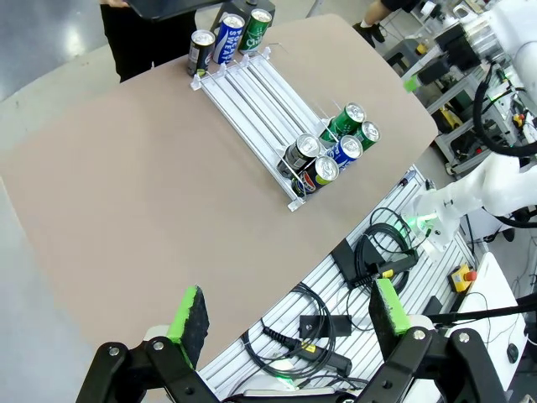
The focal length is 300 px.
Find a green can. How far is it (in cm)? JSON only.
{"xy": [367, 133], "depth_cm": 61.0}
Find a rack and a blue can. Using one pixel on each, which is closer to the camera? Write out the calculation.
Rack: at (263, 108), depth ≈ 70.7 cm
Blue can: at (347, 150), depth ≈ 57.7 cm
Compare the depths: 57.7 < 70.7
Answer: blue can
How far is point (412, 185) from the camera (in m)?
1.016
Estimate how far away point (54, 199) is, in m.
0.495
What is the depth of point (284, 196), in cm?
66.3
